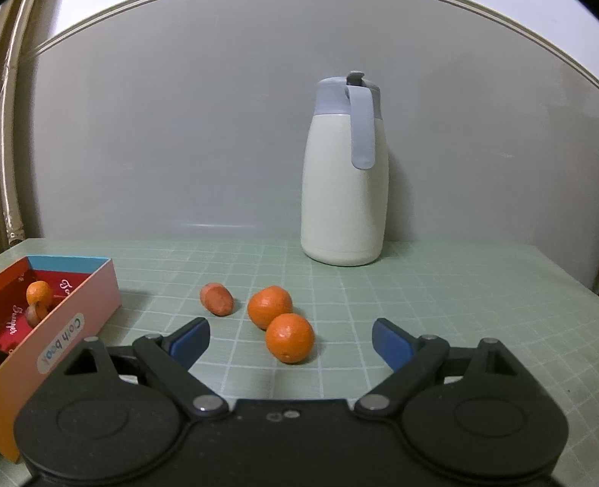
Query: How far from the camera would you say the surface at (x=113, y=84) is?
Result: ~17.0 inches.
Query: Report the depth value at the surface at (x=107, y=147).
Result: ~18.6 inches.
Query: How far away does the surface at (x=434, y=122) sit from the point where this was shot?
Result: ~17.7 inches.
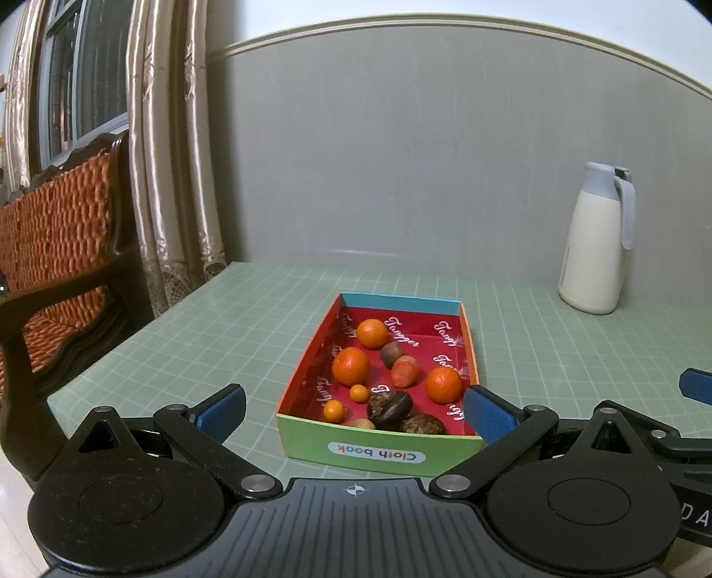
Query: How far from the camera would you say the surface at (x=386, y=527) is?
Result: ~1.9 inches.
Query: Report the depth value at the surface at (x=455, y=127).
Result: ~21.7 inches.
Query: How far away does the surface at (x=137, y=270) sit from the point where this was shot?
Result: ~28.3 inches.
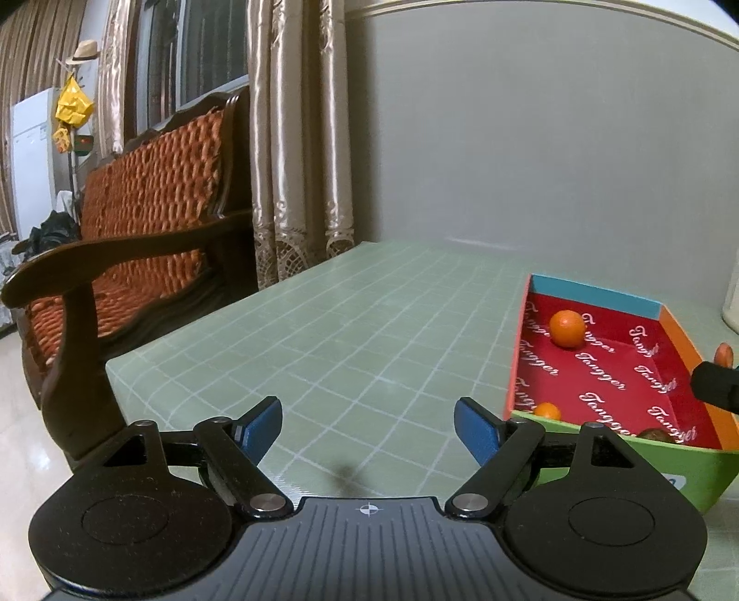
Query: How far from the camera would you say the surface at (x=619, y=274) is?
Result: ~19.5 inches.
Query: Report the depth value at the surface at (x=298, y=352).
Result: ~12.2 inches.
Query: How far away does the surface at (x=85, y=407) sit from the point where this was shot?
Result: ~18.0 inches.
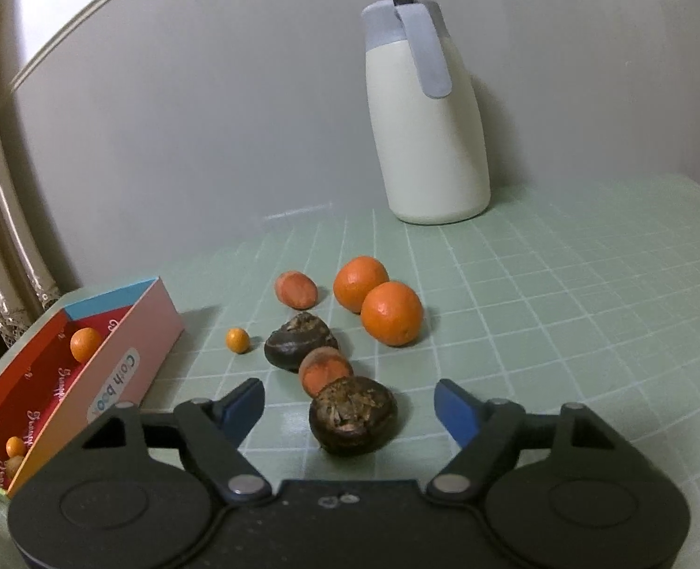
Query: How far from the camera would you say the surface at (x=455, y=329) is?
Result: ~8.7 inches.
Query: Report the depth value at the surface at (x=169, y=169).
Result: ~19.8 inches.
Query: How far away does the surface at (x=527, y=163) sit from the point where this was shot?
Result: ~17.6 inches.
